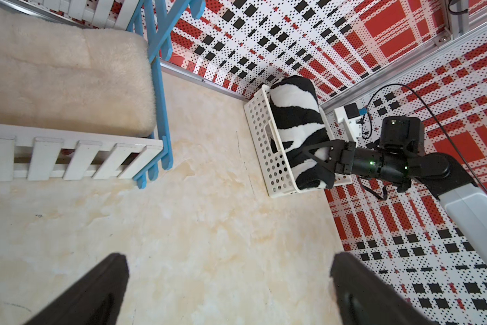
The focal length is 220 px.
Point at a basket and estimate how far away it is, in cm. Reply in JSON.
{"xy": [262, 138], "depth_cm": 54.6}
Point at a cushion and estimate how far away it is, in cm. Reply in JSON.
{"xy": [30, 67], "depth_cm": 22.7}
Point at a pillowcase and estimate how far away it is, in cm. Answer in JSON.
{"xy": [293, 118], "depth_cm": 51.0}
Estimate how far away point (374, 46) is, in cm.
58.0
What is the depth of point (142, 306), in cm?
26.8
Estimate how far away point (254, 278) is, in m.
0.398
